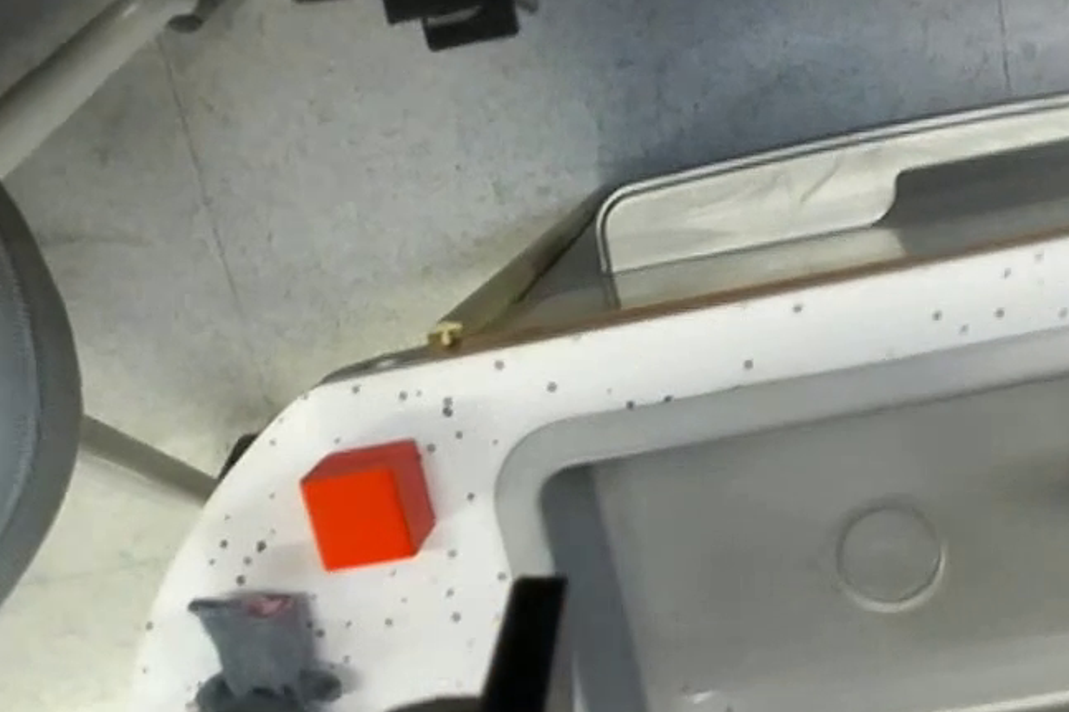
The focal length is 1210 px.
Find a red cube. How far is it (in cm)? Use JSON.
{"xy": [367, 506], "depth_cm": 35.7}
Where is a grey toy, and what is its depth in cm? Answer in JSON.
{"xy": [263, 651], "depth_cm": 38.2}
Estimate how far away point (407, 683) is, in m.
0.407
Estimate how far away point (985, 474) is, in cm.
44.6
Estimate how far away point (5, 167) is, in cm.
76.0
